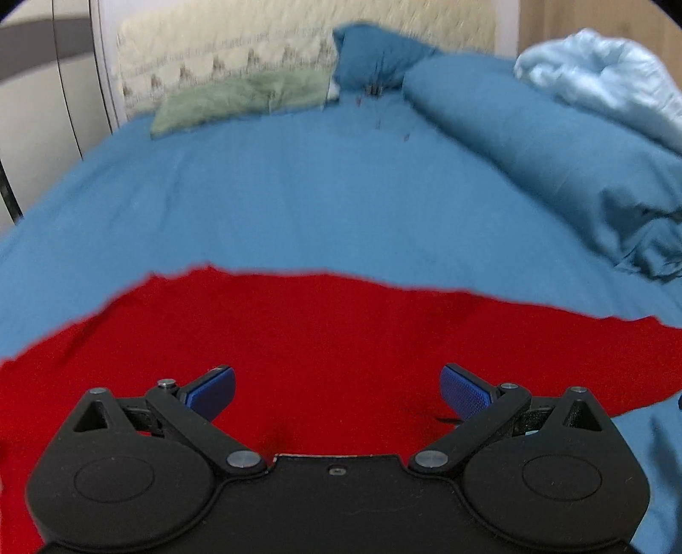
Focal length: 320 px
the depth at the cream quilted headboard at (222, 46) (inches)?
36.8
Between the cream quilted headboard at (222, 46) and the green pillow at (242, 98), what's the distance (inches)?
18.1
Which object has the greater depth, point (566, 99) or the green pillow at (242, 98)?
green pillow at (242, 98)
